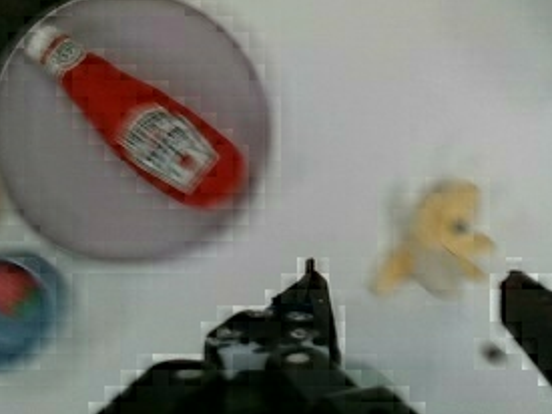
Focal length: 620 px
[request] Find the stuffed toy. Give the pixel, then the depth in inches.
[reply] (438, 238), 22 inches
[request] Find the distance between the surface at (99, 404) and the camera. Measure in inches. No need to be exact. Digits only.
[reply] 23
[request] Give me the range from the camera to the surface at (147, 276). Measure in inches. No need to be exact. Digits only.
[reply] 23
